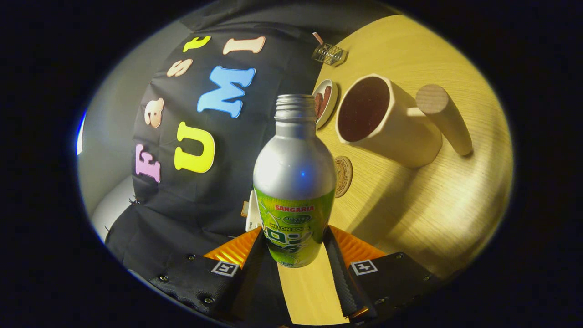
what is distance of the cream cup @ (387, 120) to the camera
Measure in m. A rough figure will do. Leave out the unit.
0.08
Identify whichever of pixel (402, 204) and the bottle @ (294, 182) lies farther from the camera.
pixel (402, 204)
How far is it from the bottle @ (294, 182) over to the cream cup @ (387, 120)? Measure in m. A rough figure will do. Leave out the unit.
0.08
Distance of pixel (359, 190) from the lens? Measure in m. A rough figure will do. Leave out the unit.
0.24
What depth does the camera see pixel (218, 69) at? Measure in m. A rough figure will do. Leave out the unit.
0.61
Tell me how far into the scene pixel (328, 205) sits, measured from the camera. Measure in m. A rough figure will do. Leave out the unit.
0.10
If I'm looking through this camera, how far away is pixel (265, 231)? Measure in m. A rough figure will do. Leave out the unit.
0.12
What's the camera's distance to pixel (249, 182)? Measure in m. A rough figure will do. Leave out the unit.
0.82
